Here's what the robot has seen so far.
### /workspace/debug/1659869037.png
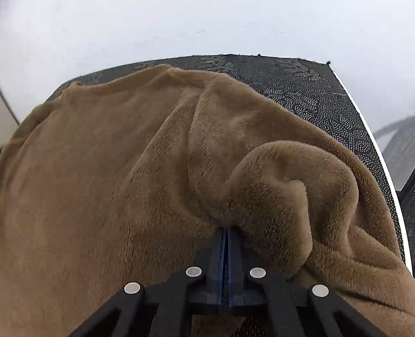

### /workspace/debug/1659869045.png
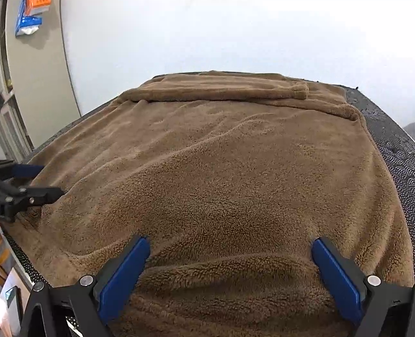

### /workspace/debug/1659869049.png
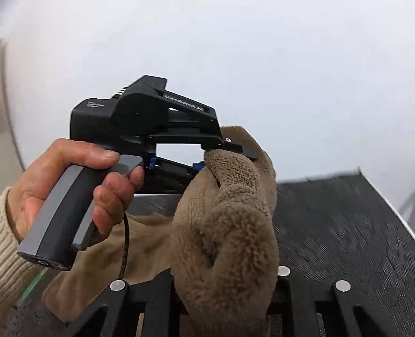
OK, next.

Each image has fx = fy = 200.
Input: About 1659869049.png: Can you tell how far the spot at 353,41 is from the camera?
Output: 33.1 cm
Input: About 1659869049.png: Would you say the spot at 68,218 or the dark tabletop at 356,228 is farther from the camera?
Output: the dark tabletop at 356,228
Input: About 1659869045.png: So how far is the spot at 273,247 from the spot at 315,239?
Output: 2.8 cm
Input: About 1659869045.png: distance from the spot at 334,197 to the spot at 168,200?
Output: 12.5 cm
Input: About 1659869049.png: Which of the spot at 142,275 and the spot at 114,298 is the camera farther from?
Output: the spot at 142,275
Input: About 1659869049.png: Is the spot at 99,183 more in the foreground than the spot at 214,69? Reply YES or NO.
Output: YES
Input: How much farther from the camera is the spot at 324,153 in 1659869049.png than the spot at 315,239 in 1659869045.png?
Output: 37.6 cm
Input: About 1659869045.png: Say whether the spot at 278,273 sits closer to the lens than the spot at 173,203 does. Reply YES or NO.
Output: YES
